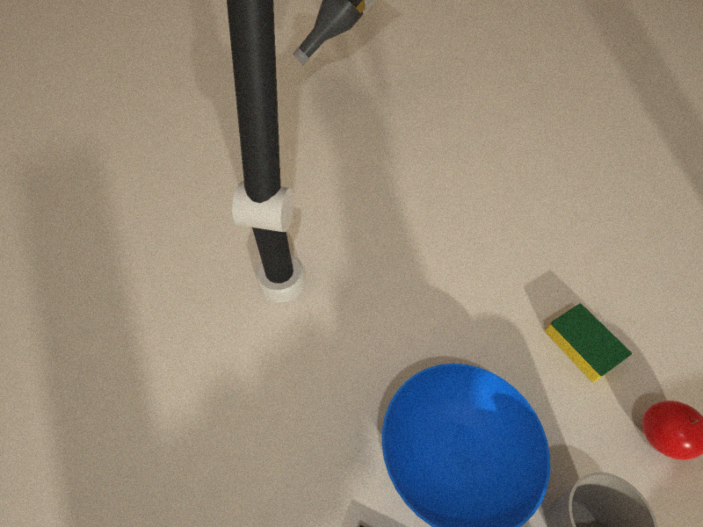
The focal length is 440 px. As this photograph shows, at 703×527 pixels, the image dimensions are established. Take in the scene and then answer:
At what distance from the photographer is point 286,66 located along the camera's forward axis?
105.6cm

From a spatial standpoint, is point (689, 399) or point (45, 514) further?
point (689, 399)

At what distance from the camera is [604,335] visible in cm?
62.6

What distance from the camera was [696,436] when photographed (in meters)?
0.520

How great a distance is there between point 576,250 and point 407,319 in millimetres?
323

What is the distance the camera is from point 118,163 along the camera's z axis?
0.864 meters

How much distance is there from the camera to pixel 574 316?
25.32 inches

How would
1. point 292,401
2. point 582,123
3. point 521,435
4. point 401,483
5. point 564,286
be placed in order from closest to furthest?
1. point 401,483
2. point 521,435
3. point 292,401
4. point 564,286
5. point 582,123

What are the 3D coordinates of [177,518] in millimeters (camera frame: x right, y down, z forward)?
(-207, 302, 524)

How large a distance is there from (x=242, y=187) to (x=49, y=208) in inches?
19.16

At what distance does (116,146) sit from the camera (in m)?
0.893

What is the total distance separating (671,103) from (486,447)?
902 millimetres

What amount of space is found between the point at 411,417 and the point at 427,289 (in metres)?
0.210

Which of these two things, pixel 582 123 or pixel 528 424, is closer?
pixel 528 424

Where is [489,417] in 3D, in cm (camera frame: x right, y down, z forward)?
(18.0, 20.2, 57.8)

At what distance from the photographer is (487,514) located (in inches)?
20.00

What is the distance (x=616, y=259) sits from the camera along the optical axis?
0.740m
